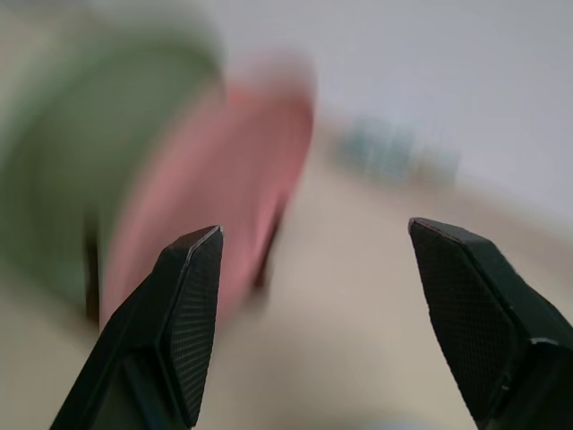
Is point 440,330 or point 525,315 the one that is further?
point 440,330

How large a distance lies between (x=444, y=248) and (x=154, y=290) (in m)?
0.064

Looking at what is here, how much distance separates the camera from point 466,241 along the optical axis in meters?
0.075

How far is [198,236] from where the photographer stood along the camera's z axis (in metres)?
0.088

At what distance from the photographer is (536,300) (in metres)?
0.062

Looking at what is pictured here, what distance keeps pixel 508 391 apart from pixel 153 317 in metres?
0.064

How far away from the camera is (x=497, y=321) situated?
6.2 cm

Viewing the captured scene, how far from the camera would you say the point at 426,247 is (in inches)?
3.60

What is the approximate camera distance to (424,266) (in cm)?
9.3

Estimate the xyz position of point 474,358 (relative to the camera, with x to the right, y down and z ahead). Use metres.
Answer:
(0.038, 0.028, 0.068)

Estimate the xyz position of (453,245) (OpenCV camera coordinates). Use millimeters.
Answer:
(38, 7, 77)

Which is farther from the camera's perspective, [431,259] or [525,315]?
[431,259]

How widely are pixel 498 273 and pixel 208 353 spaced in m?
0.064

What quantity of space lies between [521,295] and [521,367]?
0.040 feet

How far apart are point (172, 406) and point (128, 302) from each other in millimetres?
21

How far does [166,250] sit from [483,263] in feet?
0.214

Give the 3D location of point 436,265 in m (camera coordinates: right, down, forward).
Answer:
(0.037, 0.012, 0.085)

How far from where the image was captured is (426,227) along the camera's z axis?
92 mm

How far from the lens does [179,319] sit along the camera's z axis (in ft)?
0.213

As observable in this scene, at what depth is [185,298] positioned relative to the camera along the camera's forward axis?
0.224 ft

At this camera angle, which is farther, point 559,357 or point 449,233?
point 449,233
